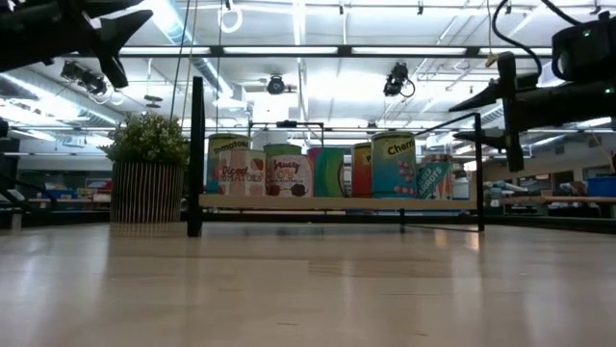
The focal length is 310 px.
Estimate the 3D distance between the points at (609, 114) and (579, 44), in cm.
10.2
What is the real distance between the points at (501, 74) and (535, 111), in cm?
7.2
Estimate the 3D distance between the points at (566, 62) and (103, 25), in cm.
64.6
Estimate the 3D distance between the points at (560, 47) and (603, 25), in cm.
4.9
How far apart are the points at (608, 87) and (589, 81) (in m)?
0.02
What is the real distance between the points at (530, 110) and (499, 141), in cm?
5.8
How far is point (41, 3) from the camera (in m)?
0.39
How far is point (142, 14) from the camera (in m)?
0.42
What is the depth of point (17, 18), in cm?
36.2
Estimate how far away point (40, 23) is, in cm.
36.7
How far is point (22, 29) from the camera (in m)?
0.36
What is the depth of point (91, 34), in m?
0.41
